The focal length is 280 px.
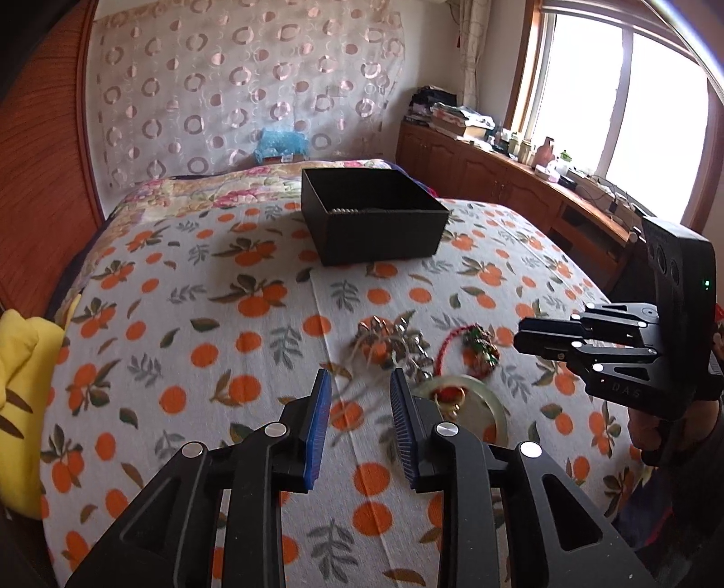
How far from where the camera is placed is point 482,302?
0.828ft

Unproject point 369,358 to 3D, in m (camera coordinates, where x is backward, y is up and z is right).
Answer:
(-0.192, -0.035, 0.006)

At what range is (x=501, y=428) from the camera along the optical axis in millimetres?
161

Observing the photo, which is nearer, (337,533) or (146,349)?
(337,533)

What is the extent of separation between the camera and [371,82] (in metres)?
1.571

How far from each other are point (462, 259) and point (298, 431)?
27.5 centimetres

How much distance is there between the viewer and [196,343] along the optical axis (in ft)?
0.583

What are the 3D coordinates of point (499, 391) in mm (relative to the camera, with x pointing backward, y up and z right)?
(-184, -62, 103)

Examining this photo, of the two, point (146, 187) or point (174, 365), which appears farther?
point (146, 187)

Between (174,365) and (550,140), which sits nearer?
(174,365)

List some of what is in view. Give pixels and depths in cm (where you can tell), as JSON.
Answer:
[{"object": "colourful charm", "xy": [479, 345], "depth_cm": 20.6}, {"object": "yellow garment", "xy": [23, 362]}, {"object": "pale green jade bangle", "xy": [466, 402]}, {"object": "silver hair comb", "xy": [389, 345], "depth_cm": 20.1}, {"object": "black open box", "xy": [371, 216], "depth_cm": 23.1}]

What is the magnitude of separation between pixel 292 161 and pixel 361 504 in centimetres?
192.2

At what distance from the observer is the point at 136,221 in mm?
739

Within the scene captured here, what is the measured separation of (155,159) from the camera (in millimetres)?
1343

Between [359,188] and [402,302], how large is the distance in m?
0.180

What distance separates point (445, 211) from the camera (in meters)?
0.254

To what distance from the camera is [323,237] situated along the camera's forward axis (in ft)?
0.789

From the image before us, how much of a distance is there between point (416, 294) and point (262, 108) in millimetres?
1999
